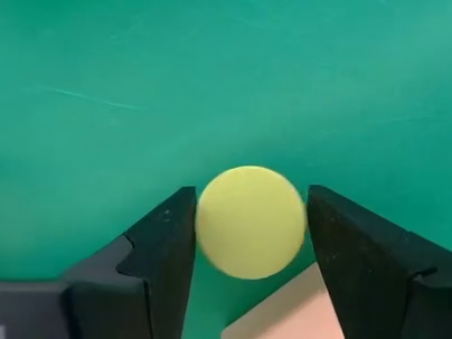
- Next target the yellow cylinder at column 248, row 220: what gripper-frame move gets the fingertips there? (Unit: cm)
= 0.1 to the left, 0.2 down and 0.6 back
